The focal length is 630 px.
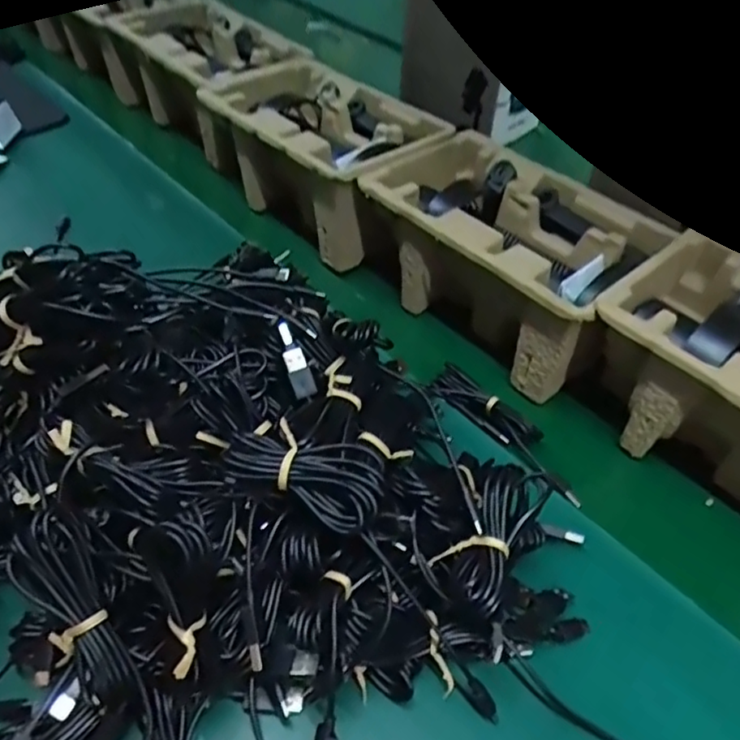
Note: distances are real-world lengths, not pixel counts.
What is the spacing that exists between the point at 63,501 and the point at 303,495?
0.129 metres

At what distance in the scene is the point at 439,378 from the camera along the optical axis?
0.485 meters

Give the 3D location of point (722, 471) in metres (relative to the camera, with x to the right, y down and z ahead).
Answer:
(0.248, 0.071, 0.439)

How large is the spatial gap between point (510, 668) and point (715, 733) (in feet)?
0.346

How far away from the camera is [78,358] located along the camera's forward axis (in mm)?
369

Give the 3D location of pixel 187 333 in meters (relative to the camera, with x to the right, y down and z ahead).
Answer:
(-0.119, -0.024, 0.407)

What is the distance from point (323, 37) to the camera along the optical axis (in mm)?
1069

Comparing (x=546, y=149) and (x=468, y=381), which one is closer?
(x=468, y=381)

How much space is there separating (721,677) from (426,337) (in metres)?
0.322

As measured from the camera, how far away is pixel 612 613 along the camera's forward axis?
37.0 cm

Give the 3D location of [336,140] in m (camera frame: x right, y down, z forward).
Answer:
(-0.034, -0.231, 0.630)

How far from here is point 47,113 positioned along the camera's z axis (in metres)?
0.741

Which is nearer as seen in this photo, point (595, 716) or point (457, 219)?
point (595, 716)

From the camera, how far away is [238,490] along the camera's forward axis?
340mm

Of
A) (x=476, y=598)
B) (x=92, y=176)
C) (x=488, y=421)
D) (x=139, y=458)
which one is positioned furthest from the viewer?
(x=92, y=176)

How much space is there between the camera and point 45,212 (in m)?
0.790

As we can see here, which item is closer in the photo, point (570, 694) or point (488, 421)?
point (570, 694)

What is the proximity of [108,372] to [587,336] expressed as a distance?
0.332 metres

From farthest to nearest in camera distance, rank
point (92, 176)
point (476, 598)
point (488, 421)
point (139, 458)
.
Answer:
point (92, 176) → point (488, 421) → point (139, 458) → point (476, 598)

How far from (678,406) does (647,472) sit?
0.260 feet

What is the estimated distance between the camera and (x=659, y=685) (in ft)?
1.118

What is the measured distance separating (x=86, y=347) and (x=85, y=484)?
8.1 centimetres

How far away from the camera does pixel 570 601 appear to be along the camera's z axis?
1.213 feet
